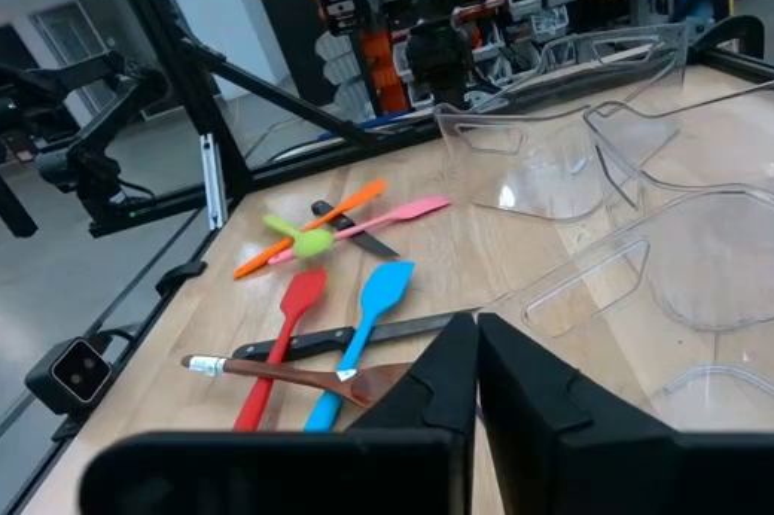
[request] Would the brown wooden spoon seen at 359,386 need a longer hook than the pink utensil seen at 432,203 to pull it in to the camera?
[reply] no
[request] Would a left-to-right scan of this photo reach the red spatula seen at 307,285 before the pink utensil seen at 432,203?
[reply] yes
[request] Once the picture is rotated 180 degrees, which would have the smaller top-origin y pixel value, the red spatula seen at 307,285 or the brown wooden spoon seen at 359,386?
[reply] the brown wooden spoon
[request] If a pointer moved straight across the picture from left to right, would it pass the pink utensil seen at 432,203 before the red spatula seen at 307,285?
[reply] no
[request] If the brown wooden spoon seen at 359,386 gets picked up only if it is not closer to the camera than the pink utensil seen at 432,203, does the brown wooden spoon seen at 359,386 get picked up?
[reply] no
